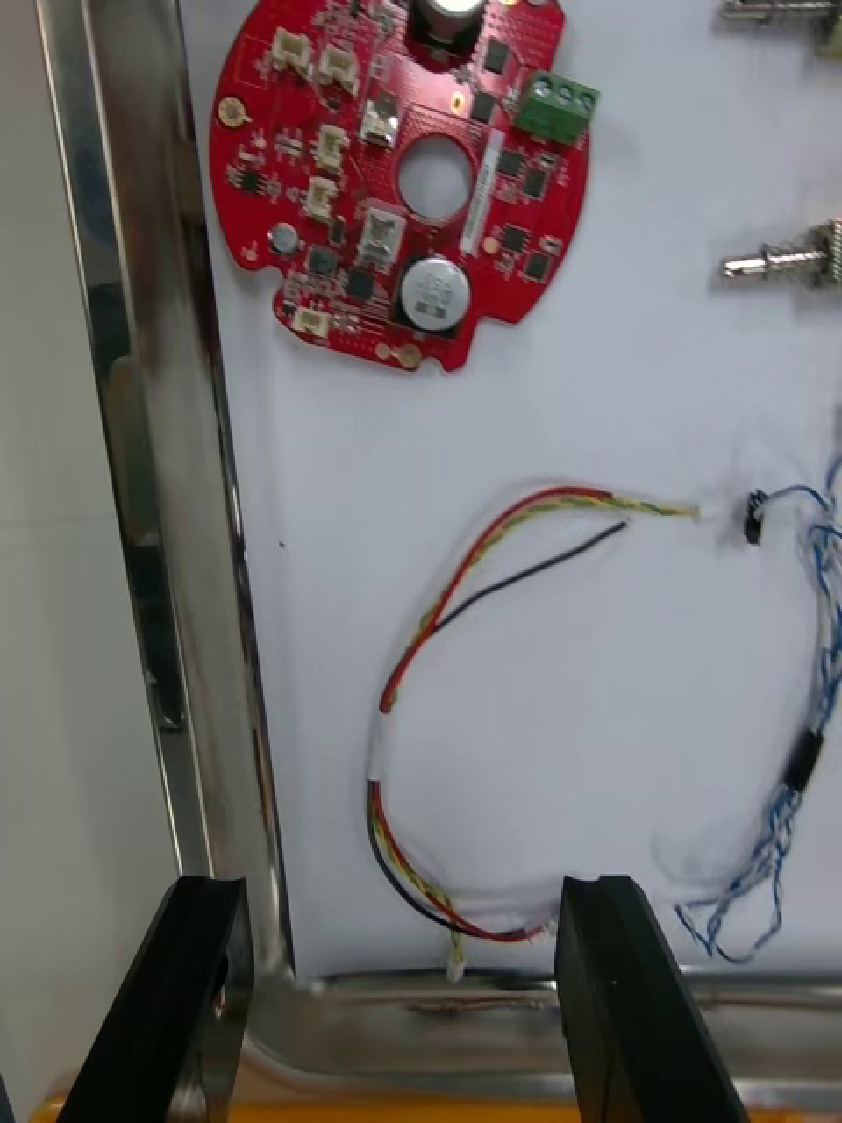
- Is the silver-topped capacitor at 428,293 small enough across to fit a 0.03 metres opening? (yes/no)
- yes
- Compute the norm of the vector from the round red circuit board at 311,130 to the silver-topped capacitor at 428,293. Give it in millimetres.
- about 48 millimetres
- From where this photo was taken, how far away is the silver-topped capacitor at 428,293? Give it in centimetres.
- about 15.8 centimetres
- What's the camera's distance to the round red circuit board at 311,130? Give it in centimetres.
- about 16.0 centimetres
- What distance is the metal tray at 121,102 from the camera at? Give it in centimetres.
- about 15.1 centimetres
